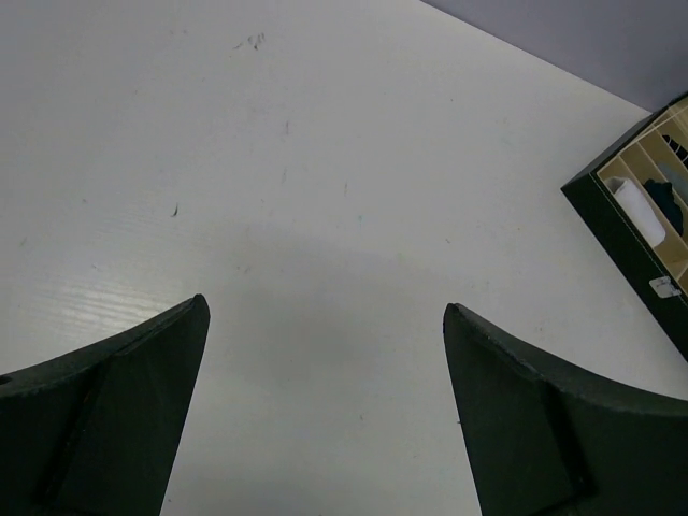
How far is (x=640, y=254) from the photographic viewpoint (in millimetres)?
513

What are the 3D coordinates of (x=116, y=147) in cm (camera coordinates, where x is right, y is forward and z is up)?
(-19.7, 36.3, 9.8)

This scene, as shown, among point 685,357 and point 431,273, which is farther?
point 685,357

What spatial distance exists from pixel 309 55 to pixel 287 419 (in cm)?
38.0

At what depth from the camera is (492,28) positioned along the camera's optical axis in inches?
23.04

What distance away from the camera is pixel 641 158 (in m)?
0.56

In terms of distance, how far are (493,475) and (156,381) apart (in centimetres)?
8.7

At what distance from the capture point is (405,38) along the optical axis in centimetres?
52.9

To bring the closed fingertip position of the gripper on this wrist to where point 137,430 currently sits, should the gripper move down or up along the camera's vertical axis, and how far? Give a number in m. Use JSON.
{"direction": "down", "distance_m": 0.022}

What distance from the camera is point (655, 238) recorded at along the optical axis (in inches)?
20.05

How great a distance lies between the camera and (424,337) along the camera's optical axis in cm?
41.4

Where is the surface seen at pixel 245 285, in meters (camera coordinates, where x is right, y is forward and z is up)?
(-0.085, 0.368, -0.022)

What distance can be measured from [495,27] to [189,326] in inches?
24.69

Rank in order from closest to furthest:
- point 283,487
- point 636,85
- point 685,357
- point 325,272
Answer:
point 283,487
point 325,272
point 685,357
point 636,85

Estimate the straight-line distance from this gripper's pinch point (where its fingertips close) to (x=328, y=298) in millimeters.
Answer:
243

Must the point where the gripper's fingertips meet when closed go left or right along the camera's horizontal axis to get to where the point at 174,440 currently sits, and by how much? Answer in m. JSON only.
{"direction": "left", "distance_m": 0.043}

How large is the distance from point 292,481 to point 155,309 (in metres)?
0.18

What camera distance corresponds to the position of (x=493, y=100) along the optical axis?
1.814 ft

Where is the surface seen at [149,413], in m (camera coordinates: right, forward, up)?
(-0.048, 0.105, -0.038)

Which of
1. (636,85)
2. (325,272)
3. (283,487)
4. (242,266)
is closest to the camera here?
(283,487)

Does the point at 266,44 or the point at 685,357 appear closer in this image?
the point at 266,44

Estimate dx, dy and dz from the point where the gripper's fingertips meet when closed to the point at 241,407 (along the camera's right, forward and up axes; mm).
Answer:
(-76, 189, -101)

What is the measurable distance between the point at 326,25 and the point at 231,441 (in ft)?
1.48

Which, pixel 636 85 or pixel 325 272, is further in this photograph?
pixel 636 85

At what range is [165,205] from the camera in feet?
1.19

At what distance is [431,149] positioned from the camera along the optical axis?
19.23 inches

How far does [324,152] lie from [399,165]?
3.43 inches
